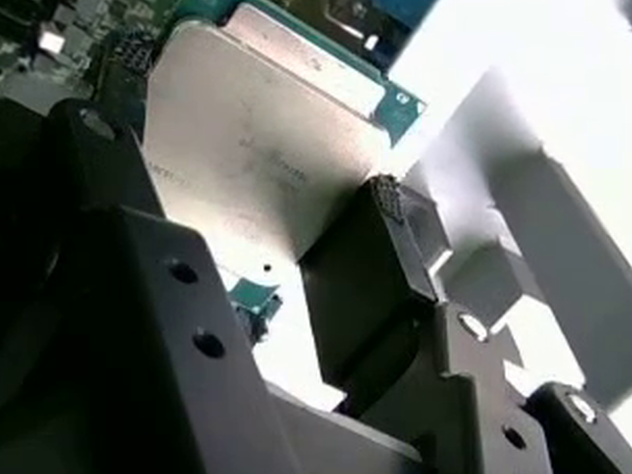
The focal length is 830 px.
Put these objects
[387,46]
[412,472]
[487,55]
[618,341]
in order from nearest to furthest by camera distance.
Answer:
[412,472]
[487,55]
[387,46]
[618,341]

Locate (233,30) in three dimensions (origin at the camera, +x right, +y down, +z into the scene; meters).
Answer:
(-0.014, -0.034, 0.139)

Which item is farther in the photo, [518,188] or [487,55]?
[518,188]

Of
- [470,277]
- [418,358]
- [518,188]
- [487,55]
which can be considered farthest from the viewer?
[470,277]

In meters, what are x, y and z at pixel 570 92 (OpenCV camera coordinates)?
(0.102, -0.058, 0.358)

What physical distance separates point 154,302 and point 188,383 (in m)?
0.011

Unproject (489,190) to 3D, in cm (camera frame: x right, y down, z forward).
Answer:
(7.5, -2.0, 38.0)

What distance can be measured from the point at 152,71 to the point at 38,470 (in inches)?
3.42

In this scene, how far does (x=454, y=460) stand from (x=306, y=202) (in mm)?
69

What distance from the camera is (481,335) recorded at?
0.130m

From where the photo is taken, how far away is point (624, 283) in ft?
0.963

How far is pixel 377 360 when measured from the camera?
13.8 cm

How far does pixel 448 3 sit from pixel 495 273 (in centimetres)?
23.6

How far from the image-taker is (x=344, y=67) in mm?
146

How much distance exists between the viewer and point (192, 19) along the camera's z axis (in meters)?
0.136

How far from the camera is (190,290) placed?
0.087 meters

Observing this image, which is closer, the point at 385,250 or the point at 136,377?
the point at 136,377

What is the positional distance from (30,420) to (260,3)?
0.288 feet

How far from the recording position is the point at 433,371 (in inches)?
4.71

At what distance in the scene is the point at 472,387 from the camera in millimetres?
111

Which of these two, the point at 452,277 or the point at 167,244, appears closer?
the point at 167,244

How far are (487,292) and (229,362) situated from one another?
313 mm

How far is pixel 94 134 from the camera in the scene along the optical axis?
4.28 inches
